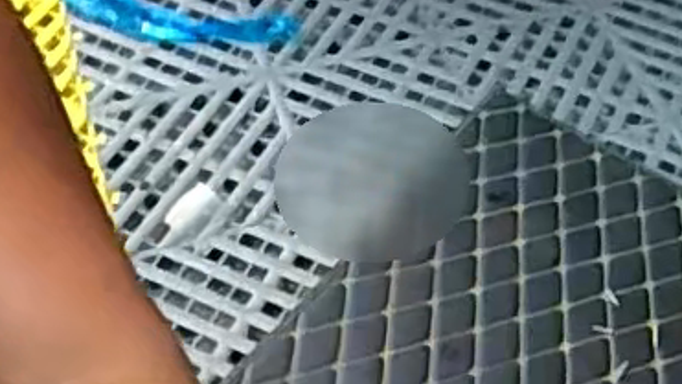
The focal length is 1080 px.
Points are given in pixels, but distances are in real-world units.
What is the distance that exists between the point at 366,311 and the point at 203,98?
343mm

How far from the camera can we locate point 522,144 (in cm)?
114.9

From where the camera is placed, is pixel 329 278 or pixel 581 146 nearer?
pixel 329 278

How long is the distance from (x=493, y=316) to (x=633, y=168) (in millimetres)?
257

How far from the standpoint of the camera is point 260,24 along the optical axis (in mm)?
1274

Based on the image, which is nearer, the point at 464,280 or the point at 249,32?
the point at 464,280

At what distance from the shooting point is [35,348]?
35.1 cm

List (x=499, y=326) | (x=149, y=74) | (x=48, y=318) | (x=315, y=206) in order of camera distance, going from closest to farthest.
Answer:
1. (x=48, y=318)
2. (x=499, y=326)
3. (x=315, y=206)
4. (x=149, y=74)

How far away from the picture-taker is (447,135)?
117.5cm

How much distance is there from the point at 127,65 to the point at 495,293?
50.6 cm

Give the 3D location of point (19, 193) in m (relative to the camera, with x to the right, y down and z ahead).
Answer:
(-0.105, 0.001, 0.363)

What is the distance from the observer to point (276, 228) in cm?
109.5

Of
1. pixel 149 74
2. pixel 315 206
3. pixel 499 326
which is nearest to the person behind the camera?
pixel 499 326

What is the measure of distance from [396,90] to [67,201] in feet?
2.876

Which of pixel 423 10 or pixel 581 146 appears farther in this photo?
pixel 423 10

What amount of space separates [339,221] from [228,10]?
358mm

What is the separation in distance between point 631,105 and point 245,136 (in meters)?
0.433

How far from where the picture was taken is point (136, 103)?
120.8 cm

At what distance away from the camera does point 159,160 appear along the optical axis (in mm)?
1157

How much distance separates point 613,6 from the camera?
4.293ft

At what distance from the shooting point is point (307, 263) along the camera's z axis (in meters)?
1.068

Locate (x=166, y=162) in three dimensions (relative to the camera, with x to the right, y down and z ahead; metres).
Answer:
(-0.183, -0.031, 1.159)

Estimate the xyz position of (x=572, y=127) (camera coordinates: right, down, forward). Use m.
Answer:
(0.253, -0.070, 1.169)
